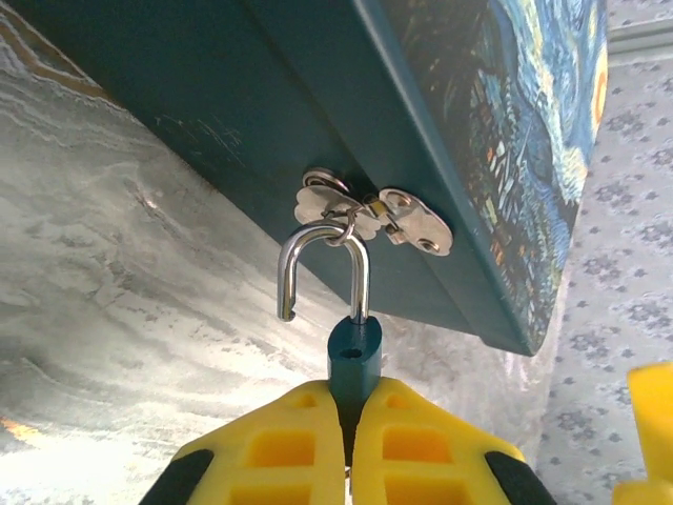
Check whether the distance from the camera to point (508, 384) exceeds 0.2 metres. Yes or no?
Yes.

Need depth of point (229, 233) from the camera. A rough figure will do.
I'd estimate 12 centimetres.

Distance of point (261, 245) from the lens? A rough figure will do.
It's about 13 centimetres away.

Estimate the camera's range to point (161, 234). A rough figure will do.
Approximately 11 centimetres.

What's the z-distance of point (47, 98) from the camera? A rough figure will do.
It's roughly 8 centimetres from the lens.

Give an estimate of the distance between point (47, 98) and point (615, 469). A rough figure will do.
That's roughly 71 centimetres.

